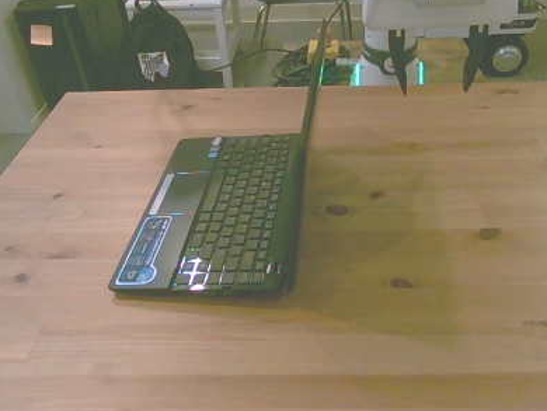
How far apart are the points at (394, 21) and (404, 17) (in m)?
0.013
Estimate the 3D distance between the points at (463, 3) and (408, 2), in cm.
6.9
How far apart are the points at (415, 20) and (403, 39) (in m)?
0.032
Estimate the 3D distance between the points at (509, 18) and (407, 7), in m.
0.132
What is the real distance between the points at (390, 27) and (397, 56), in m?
0.045
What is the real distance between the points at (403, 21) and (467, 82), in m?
0.129
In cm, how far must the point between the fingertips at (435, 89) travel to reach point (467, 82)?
4.4
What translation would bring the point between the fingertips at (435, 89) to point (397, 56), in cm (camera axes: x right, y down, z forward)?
-5.8, -4.1, -3.3
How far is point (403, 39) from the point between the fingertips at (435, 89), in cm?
9.2
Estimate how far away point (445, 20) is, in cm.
70.4
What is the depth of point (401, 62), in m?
0.739
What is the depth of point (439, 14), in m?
0.701
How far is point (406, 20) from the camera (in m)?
0.704
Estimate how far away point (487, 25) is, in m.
0.714
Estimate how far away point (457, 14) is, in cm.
70.0
